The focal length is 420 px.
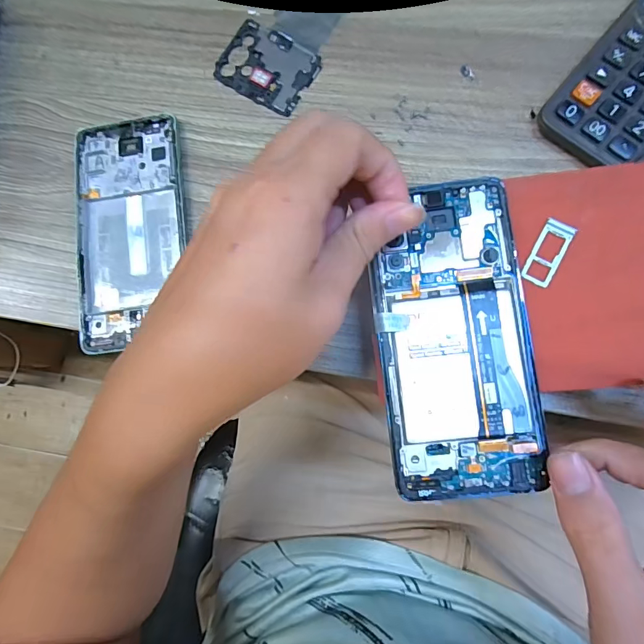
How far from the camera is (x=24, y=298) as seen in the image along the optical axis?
11.32 inches

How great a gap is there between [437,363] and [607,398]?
4.61 inches

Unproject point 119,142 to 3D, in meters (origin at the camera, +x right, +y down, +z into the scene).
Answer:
(-0.139, -0.123, 0.290)

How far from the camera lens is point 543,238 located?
222mm

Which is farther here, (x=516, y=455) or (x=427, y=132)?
(x=427, y=132)

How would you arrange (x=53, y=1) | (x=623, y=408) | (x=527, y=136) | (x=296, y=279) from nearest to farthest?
(x=296, y=279)
(x=623, y=408)
(x=527, y=136)
(x=53, y=1)

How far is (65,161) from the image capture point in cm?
29.5

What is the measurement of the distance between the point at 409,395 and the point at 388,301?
0.162 ft

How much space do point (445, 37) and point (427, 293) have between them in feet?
0.654

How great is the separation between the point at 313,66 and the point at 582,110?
174mm

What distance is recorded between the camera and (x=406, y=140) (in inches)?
11.08

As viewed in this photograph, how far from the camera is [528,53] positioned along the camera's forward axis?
11.05 inches

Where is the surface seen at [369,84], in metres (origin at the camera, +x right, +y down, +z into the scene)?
(0.033, -0.162, 0.288)

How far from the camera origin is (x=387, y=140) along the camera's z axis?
0.282 metres

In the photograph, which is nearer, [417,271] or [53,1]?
[417,271]

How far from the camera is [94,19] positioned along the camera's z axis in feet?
1.016

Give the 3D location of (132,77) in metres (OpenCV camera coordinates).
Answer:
(-0.136, -0.175, 0.303)

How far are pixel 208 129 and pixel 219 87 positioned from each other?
0.031m

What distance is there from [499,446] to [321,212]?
0.462ft

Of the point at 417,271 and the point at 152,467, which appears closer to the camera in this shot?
the point at 152,467

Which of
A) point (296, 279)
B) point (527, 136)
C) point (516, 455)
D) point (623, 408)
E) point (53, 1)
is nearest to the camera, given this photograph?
point (296, 279)

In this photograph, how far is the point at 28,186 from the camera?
298 millimetres

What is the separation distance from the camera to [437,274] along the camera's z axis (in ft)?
0.719
